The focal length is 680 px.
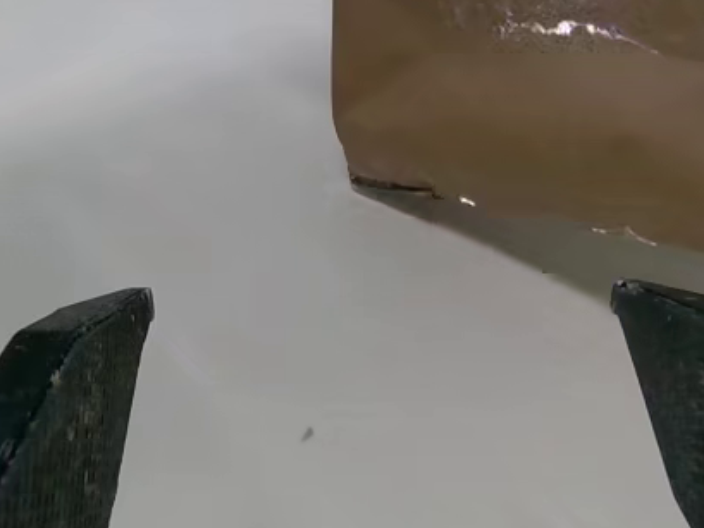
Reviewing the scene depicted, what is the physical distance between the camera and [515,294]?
0.274 m

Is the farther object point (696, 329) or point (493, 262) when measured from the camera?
point (493, 262)

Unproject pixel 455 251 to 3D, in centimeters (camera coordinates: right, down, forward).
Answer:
(4.3, -0.5, 29.1)

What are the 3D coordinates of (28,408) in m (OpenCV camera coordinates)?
(-0.031, 0.014, 0.064)

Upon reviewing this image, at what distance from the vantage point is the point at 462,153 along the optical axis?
0.269m

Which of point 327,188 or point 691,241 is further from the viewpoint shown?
point 327,188

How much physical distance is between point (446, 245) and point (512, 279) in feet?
0.104

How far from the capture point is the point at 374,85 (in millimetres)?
279

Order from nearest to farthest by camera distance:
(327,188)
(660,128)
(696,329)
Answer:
(696,329)
(660,128)
(327,188)

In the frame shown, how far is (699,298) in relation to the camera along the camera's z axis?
0.285 feet

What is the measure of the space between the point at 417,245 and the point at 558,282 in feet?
0.195

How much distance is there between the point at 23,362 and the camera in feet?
0.233

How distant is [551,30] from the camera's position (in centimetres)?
23.5

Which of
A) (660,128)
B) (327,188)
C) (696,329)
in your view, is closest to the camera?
(696,329)

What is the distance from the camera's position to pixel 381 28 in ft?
0.876

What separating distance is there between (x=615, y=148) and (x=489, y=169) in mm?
48

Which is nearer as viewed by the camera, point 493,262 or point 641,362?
point 641,362

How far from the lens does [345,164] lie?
33.3 cm

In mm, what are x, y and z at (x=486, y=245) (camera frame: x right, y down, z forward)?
(57, -8, 295)

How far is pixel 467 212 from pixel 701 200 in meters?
0.104

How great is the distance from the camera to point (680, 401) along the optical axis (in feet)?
0.282

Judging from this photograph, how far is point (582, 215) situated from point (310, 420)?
0.123m
